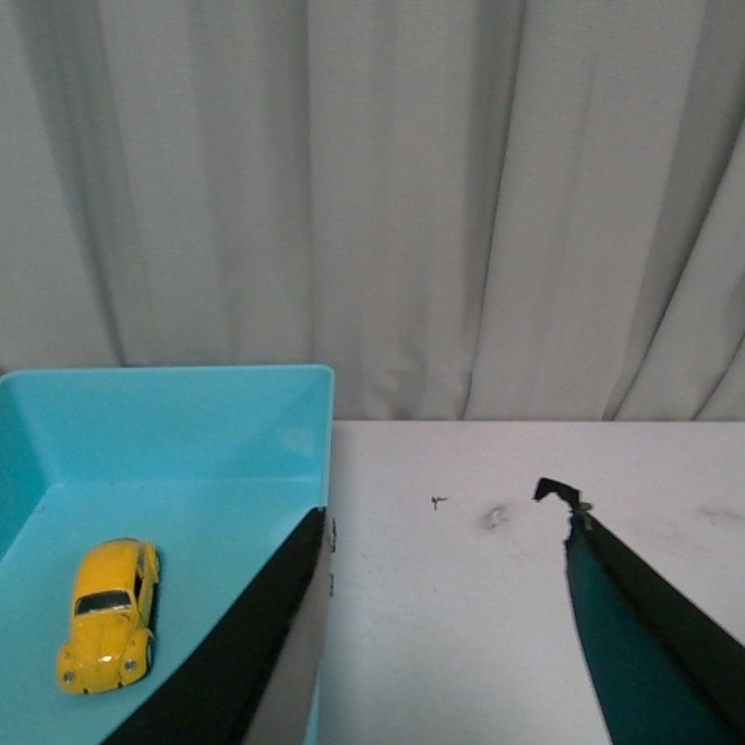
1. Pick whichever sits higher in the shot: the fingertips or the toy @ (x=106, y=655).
The fingertips.
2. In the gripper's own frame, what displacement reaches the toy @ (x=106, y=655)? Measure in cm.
left 15.6 / down 22.4 / forward 13.6
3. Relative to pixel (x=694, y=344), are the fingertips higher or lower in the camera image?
Lower.
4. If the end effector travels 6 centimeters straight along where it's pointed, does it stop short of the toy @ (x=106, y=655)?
Yes.
